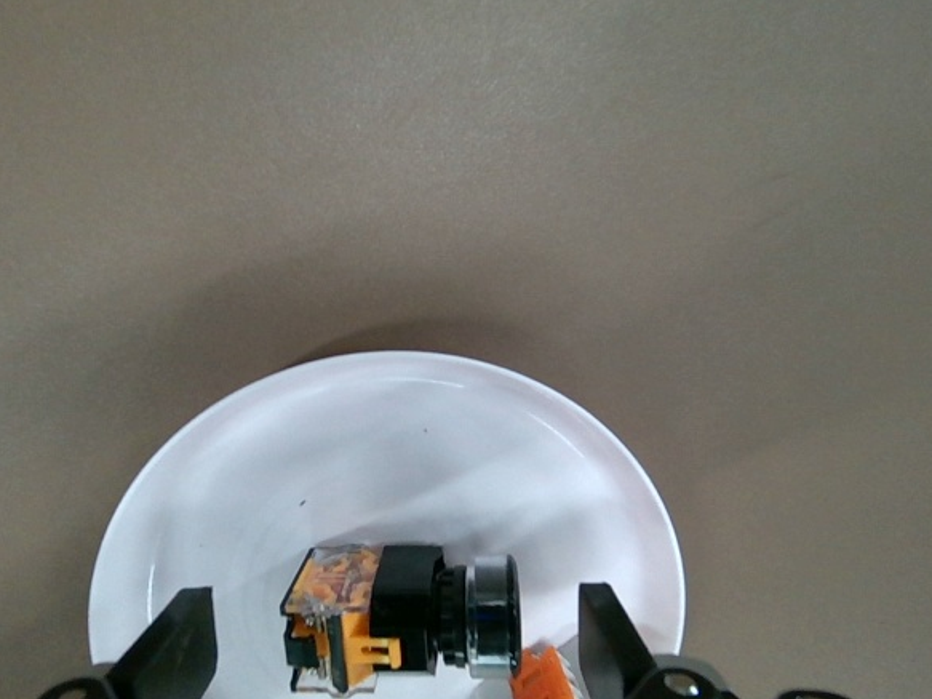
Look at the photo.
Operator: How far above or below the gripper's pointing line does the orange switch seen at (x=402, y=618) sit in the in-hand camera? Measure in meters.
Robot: Down 0.011 m.
